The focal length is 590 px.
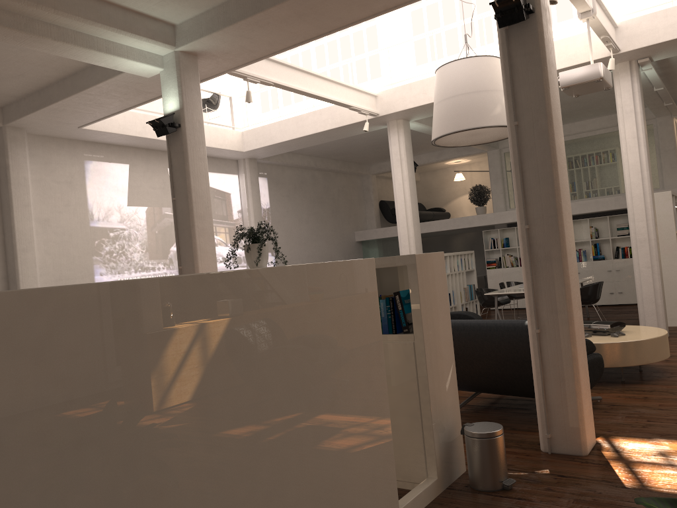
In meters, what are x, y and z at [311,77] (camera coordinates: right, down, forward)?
(-0.50, -3.25, 10.77)

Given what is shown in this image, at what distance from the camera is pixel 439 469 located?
185 inches

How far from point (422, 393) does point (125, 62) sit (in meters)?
5.85

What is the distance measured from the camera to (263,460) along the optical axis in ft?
10.1

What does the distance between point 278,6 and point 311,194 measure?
11791 millimetres

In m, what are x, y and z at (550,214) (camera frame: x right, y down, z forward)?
(1.89, -0.35, 5.23)

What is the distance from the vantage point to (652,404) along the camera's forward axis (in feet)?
21.4

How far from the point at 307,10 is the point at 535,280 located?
14.0 ft

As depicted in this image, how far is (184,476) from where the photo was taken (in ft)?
8.69

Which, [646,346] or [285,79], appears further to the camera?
[285,79]

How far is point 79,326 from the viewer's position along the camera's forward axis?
90.7 inches

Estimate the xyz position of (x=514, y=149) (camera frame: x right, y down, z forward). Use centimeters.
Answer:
(162, -96, 538)

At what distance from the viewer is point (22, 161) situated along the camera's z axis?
10.9 m

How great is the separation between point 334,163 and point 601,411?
14004mm

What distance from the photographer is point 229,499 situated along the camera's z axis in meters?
2.86

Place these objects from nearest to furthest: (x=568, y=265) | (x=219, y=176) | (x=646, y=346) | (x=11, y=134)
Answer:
(x=568, y=265) < (x=646, y=346) < (x=11, y=134) < (x=219, y=176)

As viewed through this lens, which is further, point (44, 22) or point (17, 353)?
point (44, 22)

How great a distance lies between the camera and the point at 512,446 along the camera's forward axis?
559 cm

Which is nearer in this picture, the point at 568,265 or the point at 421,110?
the point at 568,265

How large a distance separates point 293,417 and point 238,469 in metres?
0.48

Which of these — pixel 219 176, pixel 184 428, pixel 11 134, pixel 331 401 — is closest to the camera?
pixel 184 428

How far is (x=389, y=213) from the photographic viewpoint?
70.2ft

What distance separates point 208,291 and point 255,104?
14.0 m
